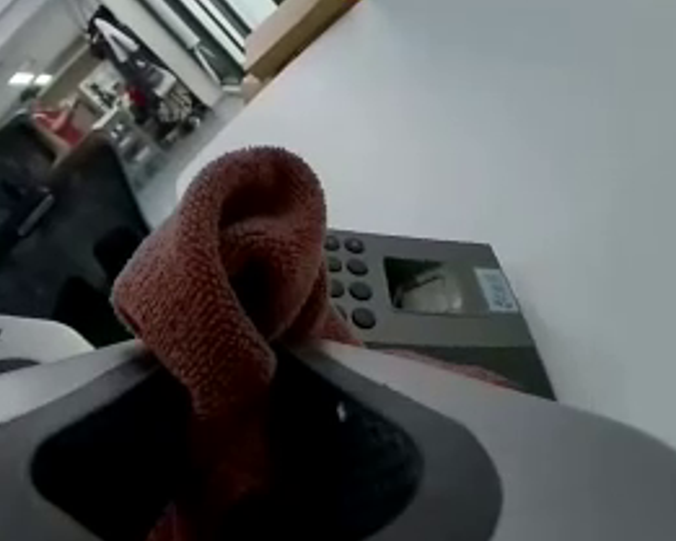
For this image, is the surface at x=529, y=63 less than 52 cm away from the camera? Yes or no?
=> yes
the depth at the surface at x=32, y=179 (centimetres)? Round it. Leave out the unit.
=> 56
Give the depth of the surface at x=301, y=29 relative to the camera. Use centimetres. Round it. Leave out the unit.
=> 70
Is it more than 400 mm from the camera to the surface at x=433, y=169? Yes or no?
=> no
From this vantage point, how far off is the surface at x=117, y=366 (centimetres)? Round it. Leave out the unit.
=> 8
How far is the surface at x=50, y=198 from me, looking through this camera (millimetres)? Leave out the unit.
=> 587
